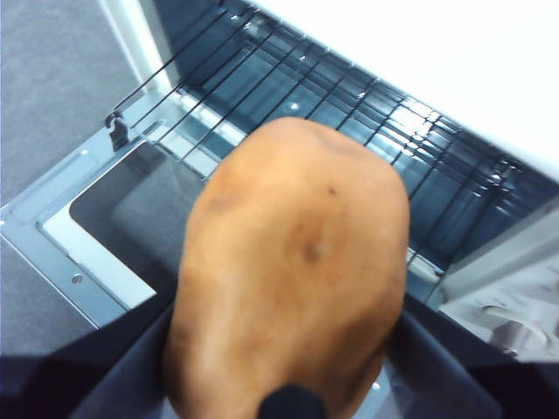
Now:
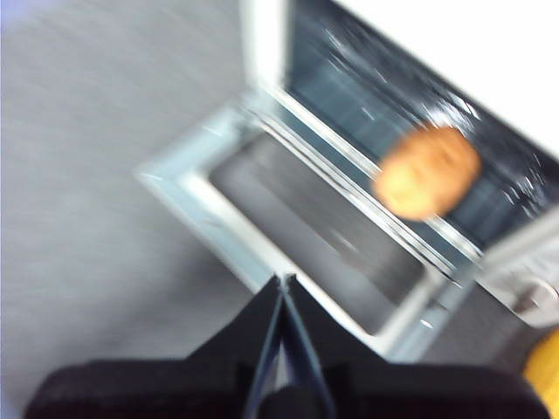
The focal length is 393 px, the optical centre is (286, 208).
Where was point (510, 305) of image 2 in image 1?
[487, 340]
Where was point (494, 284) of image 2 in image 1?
[461, 314]
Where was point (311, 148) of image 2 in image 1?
[215, 159]
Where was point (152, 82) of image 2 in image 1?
[23, 95]
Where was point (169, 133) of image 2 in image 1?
[43, 157]
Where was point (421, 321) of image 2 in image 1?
hidden
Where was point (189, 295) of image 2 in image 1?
hidden
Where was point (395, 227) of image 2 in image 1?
hidden
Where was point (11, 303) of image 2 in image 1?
out of view
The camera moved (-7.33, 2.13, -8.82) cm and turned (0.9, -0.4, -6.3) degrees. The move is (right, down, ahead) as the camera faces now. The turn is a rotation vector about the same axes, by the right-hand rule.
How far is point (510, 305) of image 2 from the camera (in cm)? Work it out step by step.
Match in image 1: (487, 340)
Lens distortion: small
Without the rotation = (487, 340) rotated by (-0.9, 0.4, 6.3) degrees = (475, 369)
Shift in y = 369 - 305 = 64 px
Pixels from centre = 369 - 208 = 161 px
Depth = (focal length · move down - pixels from centre · move ahead) / shift = (393 · 2.13 - 161 · (-8.82)) / 64 = (837.09 - (-1420.02)) / 64 = 2257.11 / 64 = 35.3 cm
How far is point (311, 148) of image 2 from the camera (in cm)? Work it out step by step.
Match in image 1: (215, 159)
Lens distortion: small
Without the rotation = (215, 159) rotated by (-0.9, 0.4, 6.3) degrees = (223, 158)
Shift in x = 223 - 311 = -88 px
Pixels from centre = 223 - 286 = -63 px
Depth = (focal length · move right - pixels from centre · move ahead) / shift = (393 · (-7.33) - (-63) · (-8.82)) / (-88) = (-2880.69 - 555.66) / (-88) = -3436.35 / (-88) = 39.0 cm
